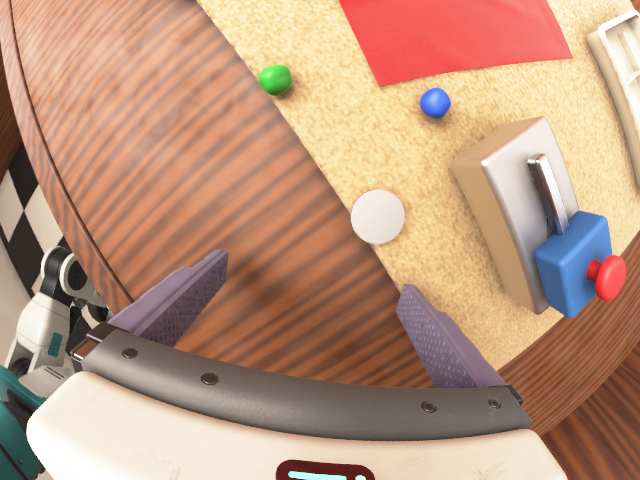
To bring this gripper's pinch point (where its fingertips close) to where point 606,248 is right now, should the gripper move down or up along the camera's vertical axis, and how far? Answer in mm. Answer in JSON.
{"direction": "up", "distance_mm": 26}

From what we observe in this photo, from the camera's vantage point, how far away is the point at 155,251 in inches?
8.72

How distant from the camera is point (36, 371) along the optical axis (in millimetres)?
374

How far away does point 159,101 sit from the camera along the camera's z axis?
7.60 inches

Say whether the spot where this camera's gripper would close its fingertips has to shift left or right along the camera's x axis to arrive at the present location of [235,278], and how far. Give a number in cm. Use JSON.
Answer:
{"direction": "left", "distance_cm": 6.5}

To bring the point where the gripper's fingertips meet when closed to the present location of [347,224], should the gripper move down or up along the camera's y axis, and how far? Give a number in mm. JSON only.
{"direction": "up", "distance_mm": 43}

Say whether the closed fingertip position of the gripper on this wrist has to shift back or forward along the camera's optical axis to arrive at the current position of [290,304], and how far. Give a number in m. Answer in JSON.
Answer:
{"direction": "forward", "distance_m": 0.026}

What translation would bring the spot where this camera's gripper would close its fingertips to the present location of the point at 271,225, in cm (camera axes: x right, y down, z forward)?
(-3.3, -4.2, 1.1)

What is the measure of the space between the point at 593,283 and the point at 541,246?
0.158 feet

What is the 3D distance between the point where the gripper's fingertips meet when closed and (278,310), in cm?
4.9

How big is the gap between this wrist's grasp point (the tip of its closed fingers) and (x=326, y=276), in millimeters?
23

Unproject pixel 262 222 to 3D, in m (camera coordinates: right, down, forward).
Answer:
(-0.044, -0.013, 0.217)

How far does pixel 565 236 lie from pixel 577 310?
5.0cm

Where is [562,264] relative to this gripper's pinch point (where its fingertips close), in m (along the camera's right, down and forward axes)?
(0.143, -0.017, -0.081)

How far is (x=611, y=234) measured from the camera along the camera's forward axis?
0.205m

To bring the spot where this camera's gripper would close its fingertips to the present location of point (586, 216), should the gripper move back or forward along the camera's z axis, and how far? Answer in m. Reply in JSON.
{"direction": "back", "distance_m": 0.073}

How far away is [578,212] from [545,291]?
6.0 cm

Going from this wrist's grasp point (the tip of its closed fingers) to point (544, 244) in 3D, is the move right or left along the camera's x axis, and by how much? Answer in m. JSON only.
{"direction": "right", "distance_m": 0.148}

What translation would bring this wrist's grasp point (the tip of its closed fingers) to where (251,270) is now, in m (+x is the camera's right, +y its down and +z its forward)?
(-0.051, -0.007, 0.019)

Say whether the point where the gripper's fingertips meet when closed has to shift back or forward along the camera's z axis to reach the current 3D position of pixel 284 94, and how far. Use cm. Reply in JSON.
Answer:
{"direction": "back", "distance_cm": 2.4}
